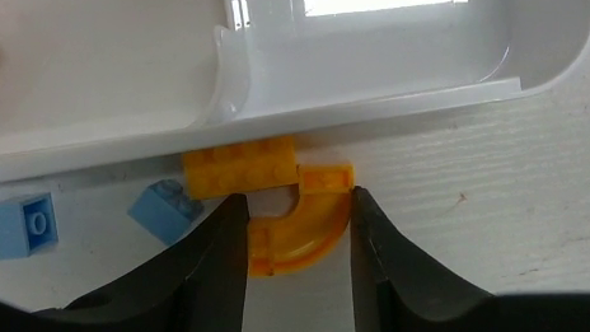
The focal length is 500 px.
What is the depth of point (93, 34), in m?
0.14
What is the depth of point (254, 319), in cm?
15.3
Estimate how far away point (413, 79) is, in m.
0.14
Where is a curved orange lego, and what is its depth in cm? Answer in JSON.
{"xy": [305, 233], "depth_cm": 14.6}
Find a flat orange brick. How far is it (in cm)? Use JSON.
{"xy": [242, 169], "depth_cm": 14.1}
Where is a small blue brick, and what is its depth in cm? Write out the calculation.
Pixel: (163, 207)
Edges: (148, 229), (184, 190)
Span in pixels = sqrt((184 - 148)^2 + (229 - 190)^2) = 53 px
Real span ≈ 1.5 cm
Depth = focal length * real span / span in pixels = 500 * 1.5 / 53 = 14.2 cm
